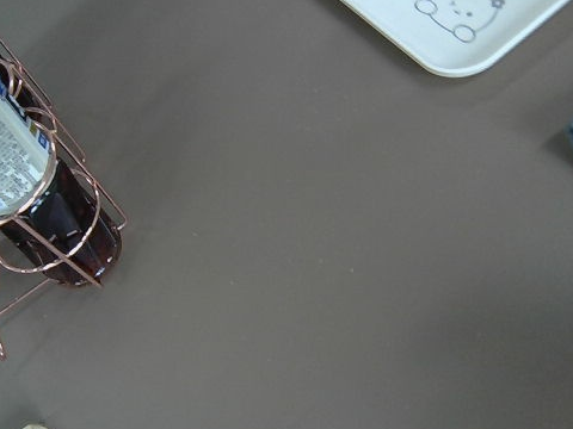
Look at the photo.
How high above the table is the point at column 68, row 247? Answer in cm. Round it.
6 cm

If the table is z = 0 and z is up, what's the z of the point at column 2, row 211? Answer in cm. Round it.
12 cm

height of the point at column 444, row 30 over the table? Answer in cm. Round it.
0 cm

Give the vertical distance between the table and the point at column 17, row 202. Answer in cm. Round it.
12 cm

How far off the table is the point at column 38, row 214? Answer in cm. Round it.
10 cm

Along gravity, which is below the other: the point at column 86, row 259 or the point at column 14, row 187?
the point at column 86, row 259

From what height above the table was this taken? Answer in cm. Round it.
36 cm

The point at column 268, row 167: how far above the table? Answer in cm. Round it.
0 cm

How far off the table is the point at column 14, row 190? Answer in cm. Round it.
13 cm

